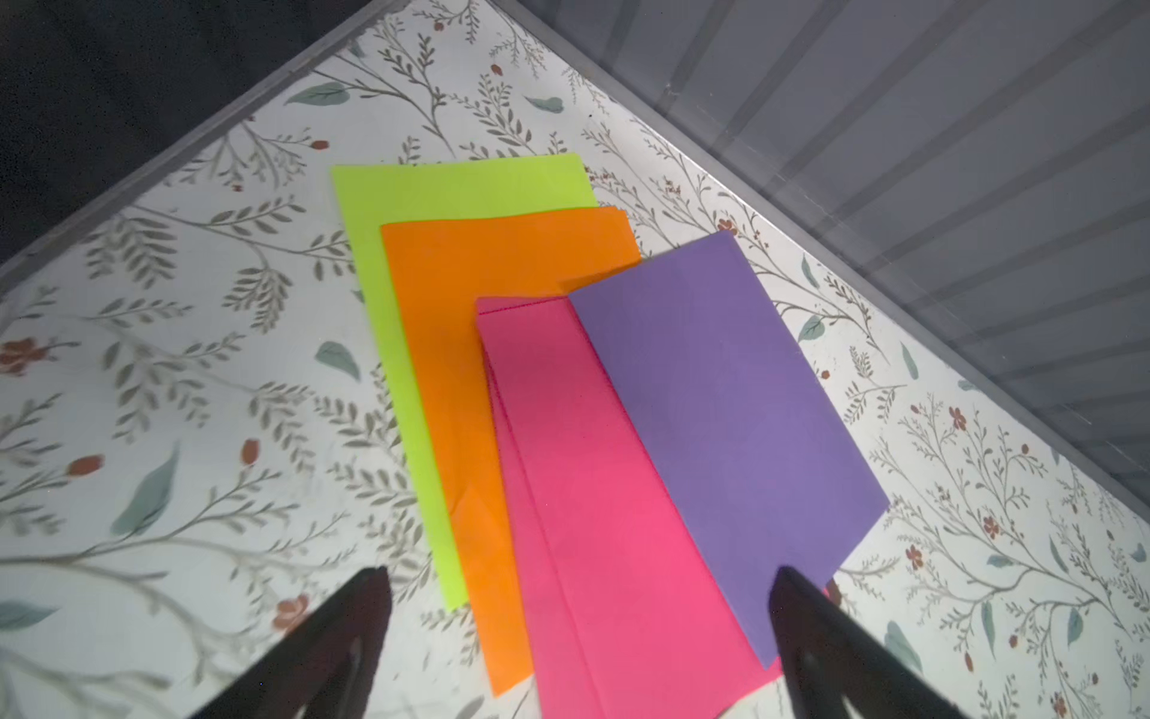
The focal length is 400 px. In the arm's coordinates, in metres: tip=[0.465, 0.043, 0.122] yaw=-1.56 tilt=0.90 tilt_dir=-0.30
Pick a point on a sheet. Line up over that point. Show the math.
Sheet: pixel (776, 492)
Spot straight below the gripper: (495, 557)
Offset right in the picture ≈ 0.169 m
Offset up in the picture ≈ 0.029 m
Picture right, in the arm's axes = (cos(yaw), sin(yaw)) = (cos(-1.56), sin(-1.56)) = (0.011, -1.000)
Picture up, in the arm's axes = (-sin(yaw), cos(yaw)) = (1.000, 0.011)
Move = offset right × picture right + offset up × picture up = 0.169 × (0.011, -1.000) + 0.029 × (1.000, 0.011) = (0.031, -0.169) m
New position = tip + move = (0.465, 0.043) + (0.031, -0.169) = (0.496, -0.126) m
Length of the move = √(0.031² + (-0.169)²) = 0.172 m
Lined up before the move (within 0.02 m)? 0.172 ≥ 0.02, so no
